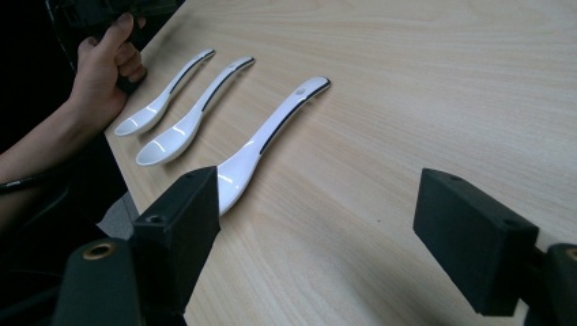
In the depth comparison of the spot at pixel (165,50) and the spot at pixel (91,61), the closer one is the spot at pixel (91,61).
The camera's distance to the spot at pixel (139,38) comes out to 41.1 cm.
Measured point to point, the spot at pixel (421,98) and the spot at pixel (550,184) are 6.8 cm apart.
Of the spot at pixel (421,98) and the spot at pixel (203,67), the one in front from the camera's view is the spot at pixel (421,98).
Going straight from the spot at pixel (510,14) to the spot at pixel (165,50) covers 41.0 cm.
The spot at pixel (510,14) has a depth from the camera of 15.1 cm.
From the look of it, the spot at pixel (550,184) is 10.7 cm from the camera.
